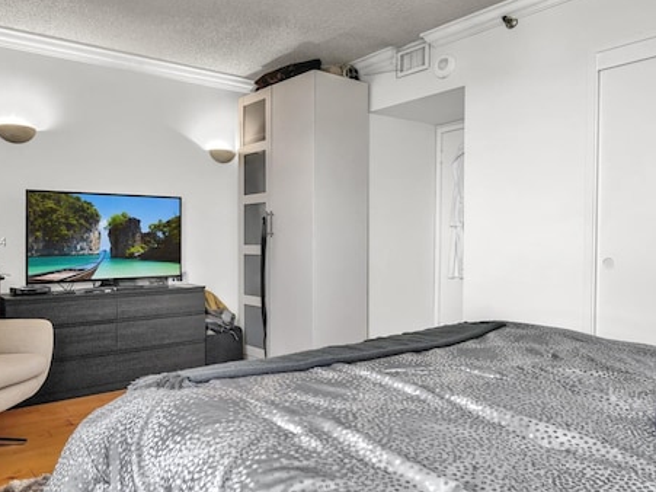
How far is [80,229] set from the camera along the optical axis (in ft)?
12.7

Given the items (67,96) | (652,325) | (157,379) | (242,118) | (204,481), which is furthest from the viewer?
(242,118)

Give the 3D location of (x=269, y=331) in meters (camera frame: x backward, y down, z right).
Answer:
(-4.43, 0.74, -0.51)

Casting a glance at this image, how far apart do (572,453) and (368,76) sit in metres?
3.85

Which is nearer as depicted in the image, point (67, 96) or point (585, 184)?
point (585, 184)

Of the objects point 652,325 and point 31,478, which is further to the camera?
point 652,325

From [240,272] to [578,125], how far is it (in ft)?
9.82

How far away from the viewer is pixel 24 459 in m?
2.52

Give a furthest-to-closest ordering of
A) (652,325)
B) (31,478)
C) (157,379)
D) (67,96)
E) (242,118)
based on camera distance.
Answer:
(242,118)
(67,96)
(652,325)
(31,478)
(157,379)

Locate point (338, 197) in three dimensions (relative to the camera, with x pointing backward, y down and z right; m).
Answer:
(-4.21, -0.40, 0.07)

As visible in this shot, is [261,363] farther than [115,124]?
No

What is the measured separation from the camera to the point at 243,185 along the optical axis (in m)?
4.79

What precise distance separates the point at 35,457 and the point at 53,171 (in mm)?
2186

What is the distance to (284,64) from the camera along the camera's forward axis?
447 cm

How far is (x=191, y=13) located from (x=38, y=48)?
1309 mm

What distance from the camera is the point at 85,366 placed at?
3.56 meters

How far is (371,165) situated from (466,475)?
12.1ft

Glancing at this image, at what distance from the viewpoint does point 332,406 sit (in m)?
1.31

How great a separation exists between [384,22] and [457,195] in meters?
1.61

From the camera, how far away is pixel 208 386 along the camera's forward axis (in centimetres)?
146

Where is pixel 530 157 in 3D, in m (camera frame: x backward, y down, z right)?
(-3.35, -0.55, 1.26)

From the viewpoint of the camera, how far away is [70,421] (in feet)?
10.1

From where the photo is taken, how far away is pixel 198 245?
459 cm
